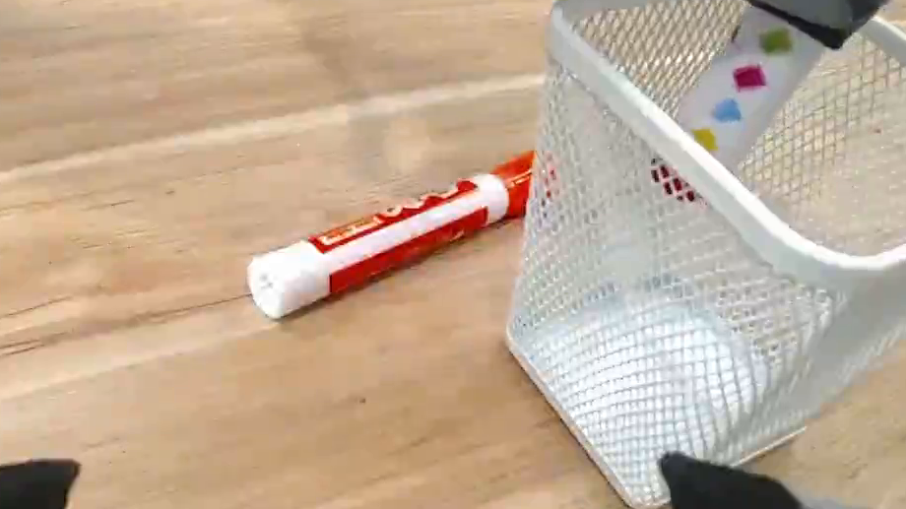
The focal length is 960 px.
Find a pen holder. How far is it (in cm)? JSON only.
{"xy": [698, 302], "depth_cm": 19.6}
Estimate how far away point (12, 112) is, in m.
0.338
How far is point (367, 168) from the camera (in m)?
0.343
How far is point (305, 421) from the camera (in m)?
0.258
